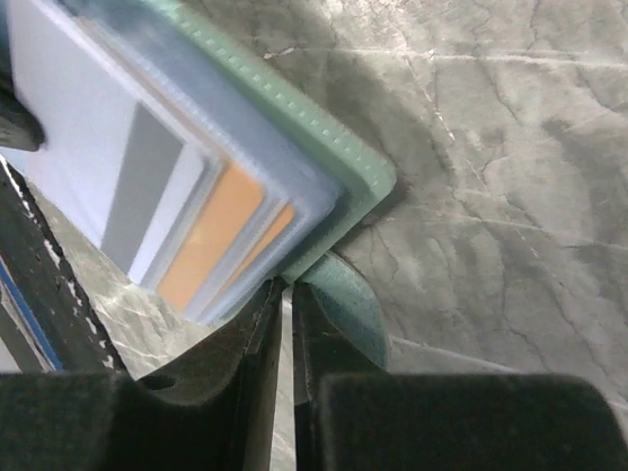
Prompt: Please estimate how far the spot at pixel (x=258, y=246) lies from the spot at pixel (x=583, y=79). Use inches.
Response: about 2.9 in

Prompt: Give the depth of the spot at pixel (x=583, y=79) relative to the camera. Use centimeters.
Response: about 9.1 cm

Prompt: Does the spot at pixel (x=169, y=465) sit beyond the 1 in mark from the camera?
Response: yep

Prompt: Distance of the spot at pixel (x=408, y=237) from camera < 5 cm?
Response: nope

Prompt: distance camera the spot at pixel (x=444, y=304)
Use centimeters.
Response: about 12.8 cm

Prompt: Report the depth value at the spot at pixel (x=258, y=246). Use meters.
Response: about 0.114 m

